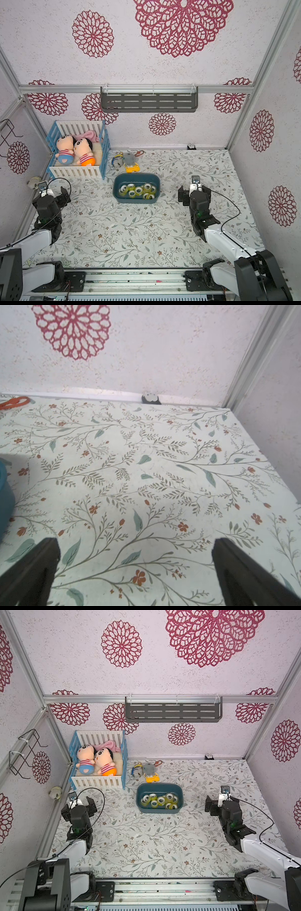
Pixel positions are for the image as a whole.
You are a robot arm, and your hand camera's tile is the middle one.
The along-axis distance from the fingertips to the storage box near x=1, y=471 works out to 0.118 m.
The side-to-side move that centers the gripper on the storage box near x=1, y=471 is 0.172 m left.
